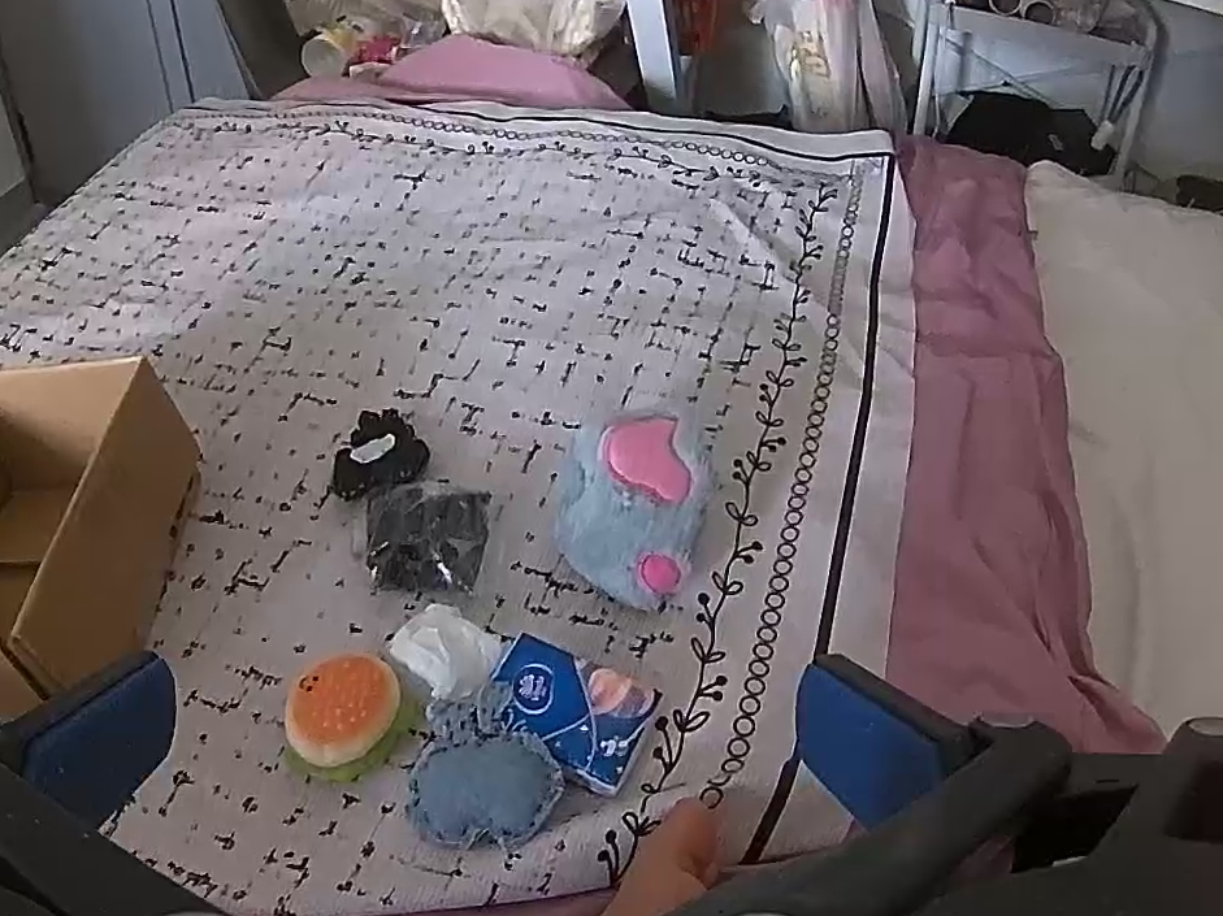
To protect a centred gripper from the cardboard box at pixel [9, 555], on which side should a bumper pad go, right or left?
left
Cropping slivers off the image's upper edge, which object is lost sooner, the grey-blue plush toy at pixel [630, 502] or the blue tissue pack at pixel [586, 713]?
the grey-blue plush toy
